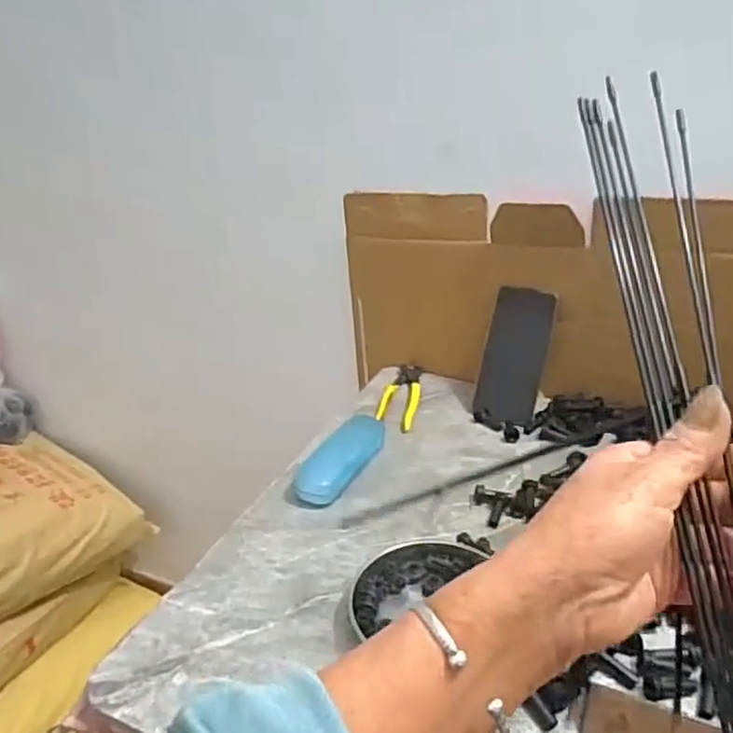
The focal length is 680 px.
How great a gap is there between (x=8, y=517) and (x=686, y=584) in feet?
3.759

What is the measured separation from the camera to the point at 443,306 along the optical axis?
0.969 meters

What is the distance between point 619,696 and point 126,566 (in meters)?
1.296

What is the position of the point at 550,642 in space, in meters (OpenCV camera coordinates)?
(0.073, 0.109, 0.270)

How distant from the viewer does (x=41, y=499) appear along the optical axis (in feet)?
4.057

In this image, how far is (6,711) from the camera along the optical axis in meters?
1.180

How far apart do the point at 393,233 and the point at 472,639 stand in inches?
29.48

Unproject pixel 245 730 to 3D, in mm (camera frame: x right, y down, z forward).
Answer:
(-44, 132, 248)

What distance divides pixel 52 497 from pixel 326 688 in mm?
1143

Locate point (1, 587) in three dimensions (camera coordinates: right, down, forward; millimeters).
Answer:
(-595, 359, 1113)

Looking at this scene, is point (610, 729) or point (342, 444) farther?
point (342, 444)

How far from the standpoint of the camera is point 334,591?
1.976 ft

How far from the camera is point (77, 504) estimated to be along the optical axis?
127.0 cm

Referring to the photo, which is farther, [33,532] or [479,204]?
[33,532]

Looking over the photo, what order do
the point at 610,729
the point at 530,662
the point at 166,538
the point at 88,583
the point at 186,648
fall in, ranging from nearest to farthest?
the point at 530,662 → the point at 610,729 → the point at 186,648 → the point at 88,583 → the point at 166,538

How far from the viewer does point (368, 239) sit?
964 millimetres

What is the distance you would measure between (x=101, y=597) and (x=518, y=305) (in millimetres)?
1071

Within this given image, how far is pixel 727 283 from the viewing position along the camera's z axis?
933 mm

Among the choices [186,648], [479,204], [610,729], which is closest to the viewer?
[610,729]

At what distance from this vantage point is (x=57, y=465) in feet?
4.654

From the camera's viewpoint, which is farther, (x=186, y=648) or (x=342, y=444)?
(x=342, y=444)

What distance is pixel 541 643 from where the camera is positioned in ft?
0.884
